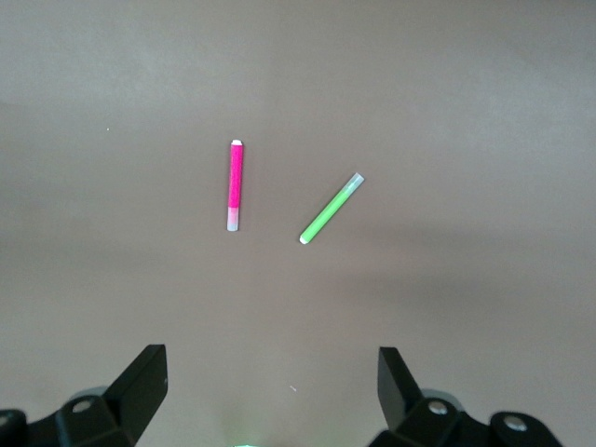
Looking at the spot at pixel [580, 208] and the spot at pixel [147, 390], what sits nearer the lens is the spot at pixel [147, 390].
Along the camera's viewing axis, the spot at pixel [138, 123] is 51 centimeters out.
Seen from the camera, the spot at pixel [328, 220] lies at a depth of 54 centimeters.
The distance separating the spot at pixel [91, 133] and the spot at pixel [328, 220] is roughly 36 centimeters.
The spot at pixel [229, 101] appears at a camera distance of 50 centimeters.
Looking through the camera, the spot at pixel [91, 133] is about 51 centimeters away.
